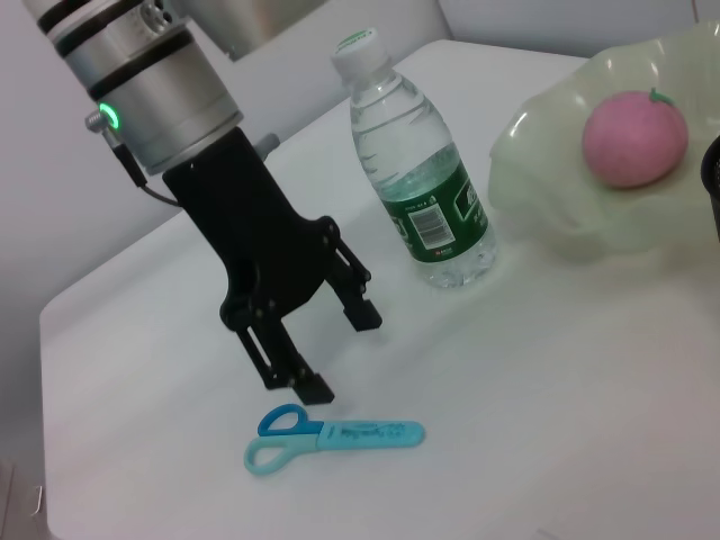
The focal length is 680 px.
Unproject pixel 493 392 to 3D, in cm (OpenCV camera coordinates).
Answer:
(7.1, 6.8, 38.7)

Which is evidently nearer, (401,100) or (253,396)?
(401,100)

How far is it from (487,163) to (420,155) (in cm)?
18.3

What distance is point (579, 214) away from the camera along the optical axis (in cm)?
46.6

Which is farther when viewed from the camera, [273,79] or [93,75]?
[273,79]

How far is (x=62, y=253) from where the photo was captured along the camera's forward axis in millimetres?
808

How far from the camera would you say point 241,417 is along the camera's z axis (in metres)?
0.473

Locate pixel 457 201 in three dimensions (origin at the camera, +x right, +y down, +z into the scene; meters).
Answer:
(0.057, -0.045, 0.436)

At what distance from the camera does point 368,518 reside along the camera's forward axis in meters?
0.361

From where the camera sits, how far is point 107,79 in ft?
1.019

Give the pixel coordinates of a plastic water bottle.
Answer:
(422, 169)

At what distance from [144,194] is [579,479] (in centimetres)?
66.0

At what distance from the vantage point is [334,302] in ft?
1.741

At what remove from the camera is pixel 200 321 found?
0.604m

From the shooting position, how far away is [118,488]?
0.476 m

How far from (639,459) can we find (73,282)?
2.302ft

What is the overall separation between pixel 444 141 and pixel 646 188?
0.143m

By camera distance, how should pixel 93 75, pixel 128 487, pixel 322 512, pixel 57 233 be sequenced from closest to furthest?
pixel 93 75
pixel 322 512
pixel 128 487
pixel 57 233
